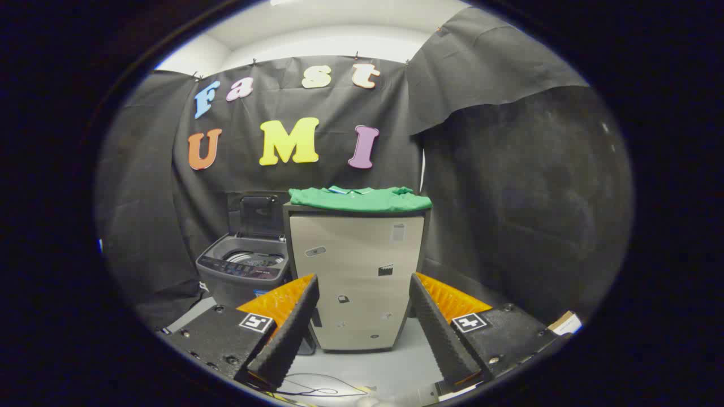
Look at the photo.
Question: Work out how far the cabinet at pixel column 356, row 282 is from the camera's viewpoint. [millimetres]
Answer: About 480 mm.

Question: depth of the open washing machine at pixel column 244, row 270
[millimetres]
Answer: About 462 mm.

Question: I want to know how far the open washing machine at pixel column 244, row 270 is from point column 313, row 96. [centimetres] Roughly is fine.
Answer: About 111 cm.

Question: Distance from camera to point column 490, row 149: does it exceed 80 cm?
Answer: No.

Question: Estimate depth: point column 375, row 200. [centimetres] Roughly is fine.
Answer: About 50 cm.

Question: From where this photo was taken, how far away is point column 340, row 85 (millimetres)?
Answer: About 922 mm.

